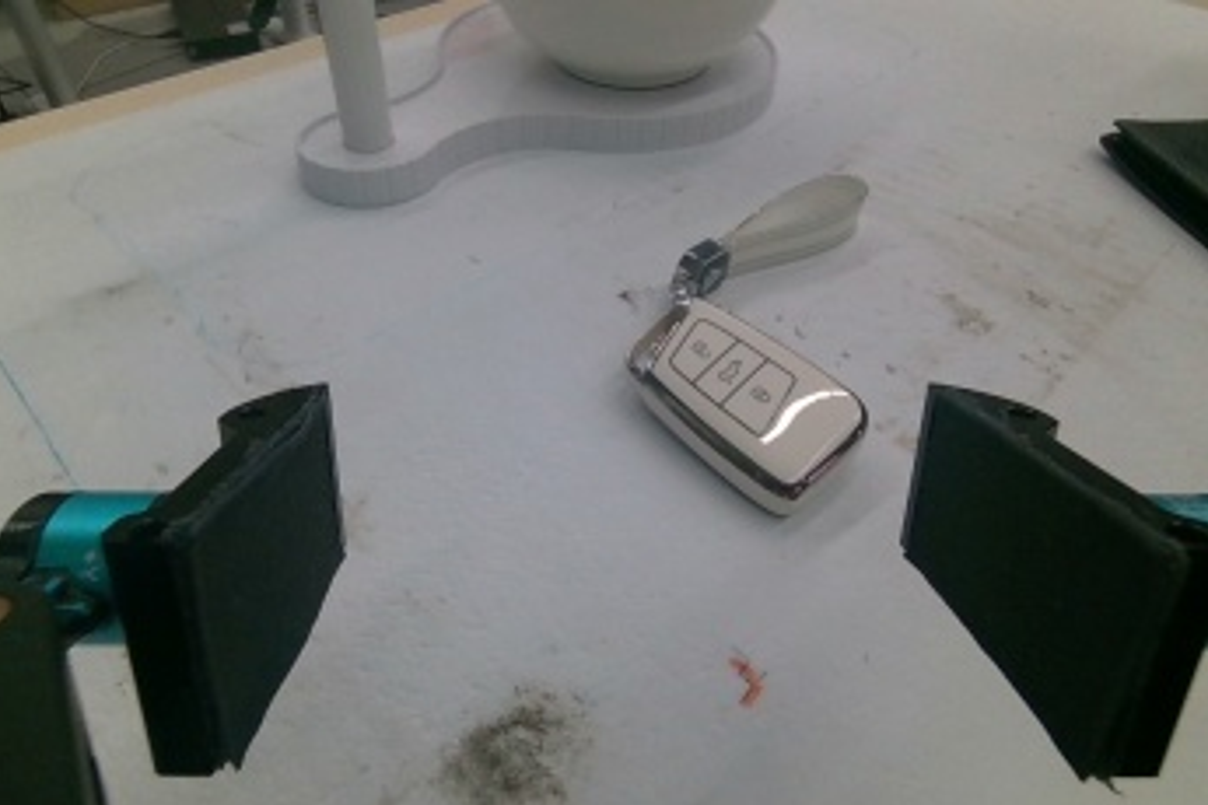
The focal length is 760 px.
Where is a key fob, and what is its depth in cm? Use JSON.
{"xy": [772, 421], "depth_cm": 20.1}
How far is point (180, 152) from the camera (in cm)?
32.7
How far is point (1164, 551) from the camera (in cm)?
6.6
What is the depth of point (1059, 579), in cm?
7.9
